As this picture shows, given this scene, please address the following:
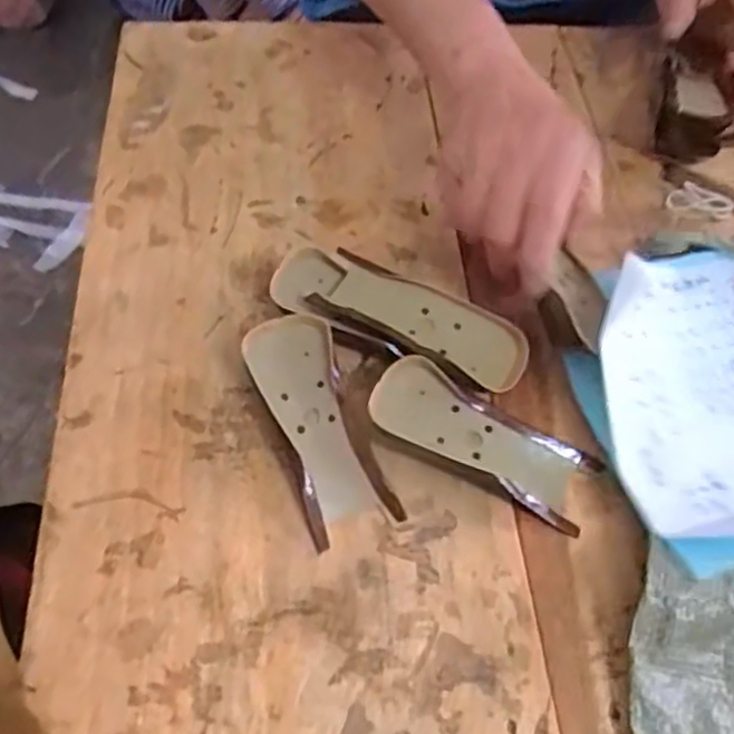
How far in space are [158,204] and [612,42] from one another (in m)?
0.396

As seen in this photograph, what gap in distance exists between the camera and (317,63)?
553 mm

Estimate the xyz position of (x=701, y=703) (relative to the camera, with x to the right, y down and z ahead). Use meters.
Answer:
(0.151, 0.152, 0.329)

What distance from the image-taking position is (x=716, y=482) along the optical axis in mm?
376

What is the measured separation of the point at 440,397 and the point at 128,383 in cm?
16.8

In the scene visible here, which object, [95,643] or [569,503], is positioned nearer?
[95,643]

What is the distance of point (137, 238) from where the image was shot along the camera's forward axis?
1.468 ft

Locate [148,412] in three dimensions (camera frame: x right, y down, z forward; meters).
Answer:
(-0.116, 0.024, 0.387)

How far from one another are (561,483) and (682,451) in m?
0.066

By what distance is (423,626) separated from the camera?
0.343m

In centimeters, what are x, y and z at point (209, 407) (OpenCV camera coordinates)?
(-8.5, 2.2, 39.3)

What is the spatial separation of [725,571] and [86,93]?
1.507 metres

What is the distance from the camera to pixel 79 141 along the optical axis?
1456mm

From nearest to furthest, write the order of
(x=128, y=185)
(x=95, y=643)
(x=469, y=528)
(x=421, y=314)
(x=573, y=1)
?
(x=95, y=643) → (x=469, y=528) → (x=421, y=314) → (x=128, y=185) → (x=573, y=1)

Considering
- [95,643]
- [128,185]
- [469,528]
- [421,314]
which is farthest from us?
[128,185]

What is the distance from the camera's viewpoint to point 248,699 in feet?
1.049

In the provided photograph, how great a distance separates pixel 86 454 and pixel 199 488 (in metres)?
0.061

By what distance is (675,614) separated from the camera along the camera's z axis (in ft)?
1.085

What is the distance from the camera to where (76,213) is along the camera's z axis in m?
1.398

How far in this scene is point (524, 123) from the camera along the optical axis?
1.359 feet

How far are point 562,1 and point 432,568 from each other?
68.9 cm

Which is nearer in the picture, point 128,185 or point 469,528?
point 469,528

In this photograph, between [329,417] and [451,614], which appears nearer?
[451,614]
